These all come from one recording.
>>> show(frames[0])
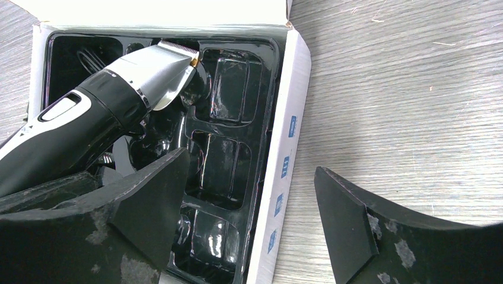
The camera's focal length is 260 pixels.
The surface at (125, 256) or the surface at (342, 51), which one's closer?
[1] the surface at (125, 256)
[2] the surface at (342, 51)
[1] the surface at (125, 256)
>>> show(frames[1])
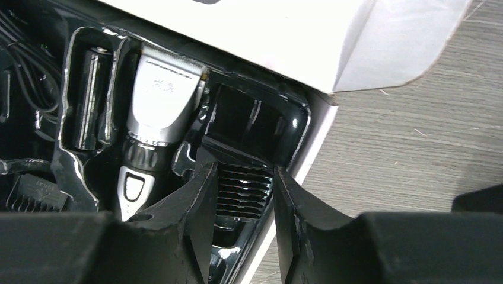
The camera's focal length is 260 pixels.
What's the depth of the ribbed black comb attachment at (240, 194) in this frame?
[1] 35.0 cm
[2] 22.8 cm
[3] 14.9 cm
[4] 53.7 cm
[3] 14.9 cm
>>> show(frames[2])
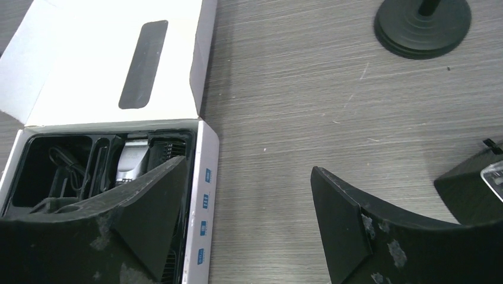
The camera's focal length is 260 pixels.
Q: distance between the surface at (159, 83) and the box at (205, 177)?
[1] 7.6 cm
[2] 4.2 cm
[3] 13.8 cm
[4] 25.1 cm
[3] 13.8 cm
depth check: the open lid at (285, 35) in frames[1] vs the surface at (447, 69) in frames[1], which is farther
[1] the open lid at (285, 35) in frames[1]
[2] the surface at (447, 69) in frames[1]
[2] the surface at (447, 69) in frames[1]
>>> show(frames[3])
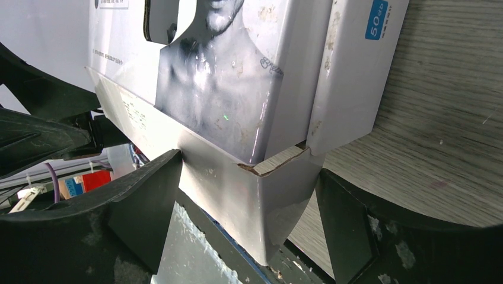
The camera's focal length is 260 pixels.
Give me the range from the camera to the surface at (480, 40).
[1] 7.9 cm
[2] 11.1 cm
[2] 11.1 cm
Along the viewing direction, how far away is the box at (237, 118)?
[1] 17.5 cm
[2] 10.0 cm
[2] 10.0 cm
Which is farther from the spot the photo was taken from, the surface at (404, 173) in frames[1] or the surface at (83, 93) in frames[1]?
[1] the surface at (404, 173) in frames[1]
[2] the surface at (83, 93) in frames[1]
[1] the surface at (404, 173) in frames[1]
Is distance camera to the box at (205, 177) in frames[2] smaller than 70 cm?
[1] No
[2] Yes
[2] Yes
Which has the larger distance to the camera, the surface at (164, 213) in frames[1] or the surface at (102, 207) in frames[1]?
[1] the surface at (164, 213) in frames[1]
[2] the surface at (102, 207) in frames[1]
[2] the surface at (102, 207) in frames[1]
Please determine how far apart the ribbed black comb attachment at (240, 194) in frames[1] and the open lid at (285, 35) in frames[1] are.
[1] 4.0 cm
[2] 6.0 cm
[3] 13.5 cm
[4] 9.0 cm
[4] 9.0 cm
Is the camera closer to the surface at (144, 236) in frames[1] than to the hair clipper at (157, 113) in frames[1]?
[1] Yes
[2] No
[1] Yes
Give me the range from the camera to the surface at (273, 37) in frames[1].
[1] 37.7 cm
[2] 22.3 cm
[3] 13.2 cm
[3] 13.2 cm
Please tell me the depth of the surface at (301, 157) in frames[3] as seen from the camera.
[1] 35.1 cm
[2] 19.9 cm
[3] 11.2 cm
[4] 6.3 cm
[3] 11.2 cm
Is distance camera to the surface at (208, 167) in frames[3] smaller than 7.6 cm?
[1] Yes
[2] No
[2] No
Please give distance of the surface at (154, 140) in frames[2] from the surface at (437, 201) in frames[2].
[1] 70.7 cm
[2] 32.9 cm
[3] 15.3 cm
[2] 32.9 cm
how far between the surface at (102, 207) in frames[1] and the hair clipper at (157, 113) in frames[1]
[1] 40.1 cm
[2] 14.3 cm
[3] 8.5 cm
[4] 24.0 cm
[3] 8.5 cm
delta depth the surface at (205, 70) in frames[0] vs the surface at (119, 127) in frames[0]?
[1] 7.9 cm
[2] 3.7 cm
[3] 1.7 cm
[2] 3.7 cm
